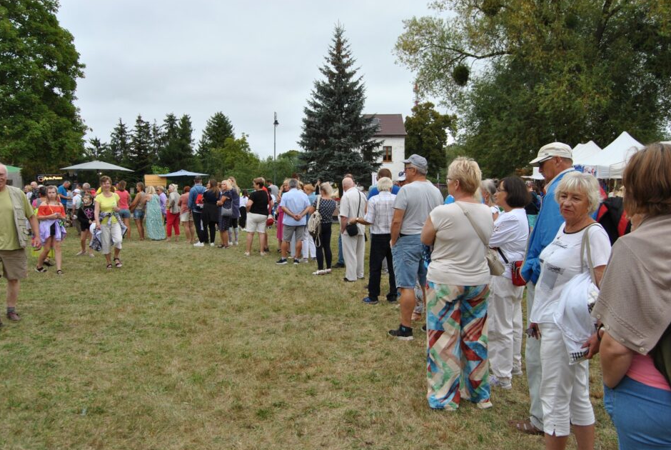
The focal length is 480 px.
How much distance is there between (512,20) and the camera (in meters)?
19.9

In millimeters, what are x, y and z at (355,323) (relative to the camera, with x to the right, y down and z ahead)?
(260, 1316, 6397)

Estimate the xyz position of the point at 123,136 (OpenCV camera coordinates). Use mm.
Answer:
(-26055, -10804, 58899)

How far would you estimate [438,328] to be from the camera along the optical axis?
3.84 meters

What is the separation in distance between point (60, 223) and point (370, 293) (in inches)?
264

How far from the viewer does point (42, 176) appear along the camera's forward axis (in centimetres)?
3756

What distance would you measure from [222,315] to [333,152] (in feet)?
80.8

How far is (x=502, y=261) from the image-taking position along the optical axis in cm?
425

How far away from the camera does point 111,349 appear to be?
210 inches

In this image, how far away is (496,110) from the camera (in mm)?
23355

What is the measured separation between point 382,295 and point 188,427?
4919 millimetres

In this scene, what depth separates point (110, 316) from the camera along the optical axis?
6.70 metres

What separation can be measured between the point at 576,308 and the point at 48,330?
6.04 m

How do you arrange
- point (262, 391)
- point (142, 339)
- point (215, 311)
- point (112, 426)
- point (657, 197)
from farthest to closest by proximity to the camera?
point (215, 311) → point (142, 339) → point (262, 391) → point (112, 426) → point (657, 197)

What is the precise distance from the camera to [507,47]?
22.7 metres

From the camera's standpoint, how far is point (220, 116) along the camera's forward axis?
78.4 metres

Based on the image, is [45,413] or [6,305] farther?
[6,305]

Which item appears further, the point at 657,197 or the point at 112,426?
the point at 112,426

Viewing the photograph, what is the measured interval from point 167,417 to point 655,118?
2355cm

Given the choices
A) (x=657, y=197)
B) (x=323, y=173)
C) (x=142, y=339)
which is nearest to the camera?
(x=657, y=197)

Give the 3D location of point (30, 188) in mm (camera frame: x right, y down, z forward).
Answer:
(-12789, -1508, 20039)

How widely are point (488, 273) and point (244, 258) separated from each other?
894 cm

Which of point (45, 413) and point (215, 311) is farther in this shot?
point (215, 311)
